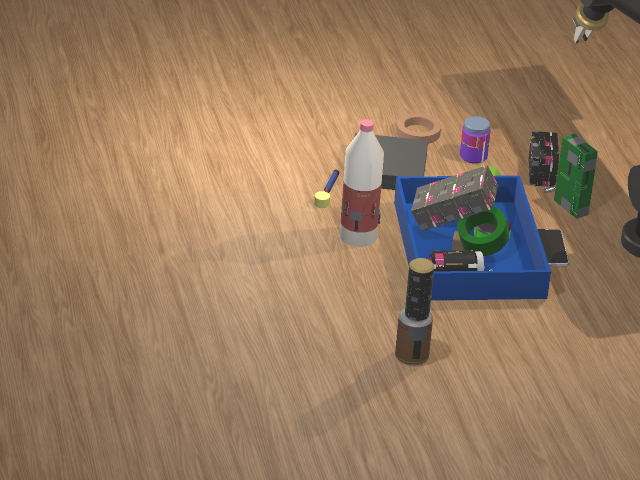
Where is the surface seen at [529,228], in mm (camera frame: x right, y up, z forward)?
(490, 27, 4954)

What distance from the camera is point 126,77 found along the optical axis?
5.53 metres

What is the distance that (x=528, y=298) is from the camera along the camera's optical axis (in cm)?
480.2

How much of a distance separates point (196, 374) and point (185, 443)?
9.02 inches

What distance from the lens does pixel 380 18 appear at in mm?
5866

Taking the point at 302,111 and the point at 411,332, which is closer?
the point at 411,332

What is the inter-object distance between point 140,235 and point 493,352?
2.916 ft

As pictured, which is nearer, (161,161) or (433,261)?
(433,261)

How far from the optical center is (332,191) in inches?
201.91

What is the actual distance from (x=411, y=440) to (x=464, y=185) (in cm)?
75.3

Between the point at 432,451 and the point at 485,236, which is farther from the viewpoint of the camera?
the point at 485,236

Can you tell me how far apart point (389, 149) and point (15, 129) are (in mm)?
934

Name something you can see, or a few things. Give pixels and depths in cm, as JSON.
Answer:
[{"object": "box", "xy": [454, 198], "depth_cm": 485.5}, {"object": "bottle", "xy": [362, 188], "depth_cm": 484.8}]

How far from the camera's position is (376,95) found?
5.52 meters

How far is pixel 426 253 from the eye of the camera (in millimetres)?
4926

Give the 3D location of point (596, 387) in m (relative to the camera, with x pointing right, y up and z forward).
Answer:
(0.593, -0.316, 4.548)

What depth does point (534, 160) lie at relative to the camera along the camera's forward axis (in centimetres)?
515.6

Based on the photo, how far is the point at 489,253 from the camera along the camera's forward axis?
4.87 meters
